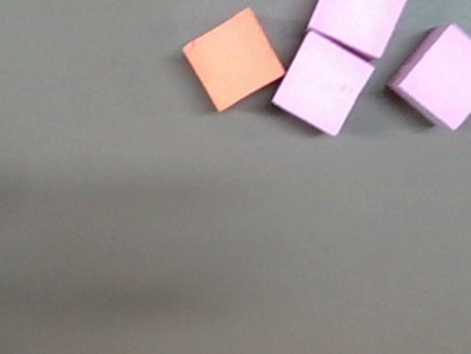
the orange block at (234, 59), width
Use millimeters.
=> About 64 millimeters.
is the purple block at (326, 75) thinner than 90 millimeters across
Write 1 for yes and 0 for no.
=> 1
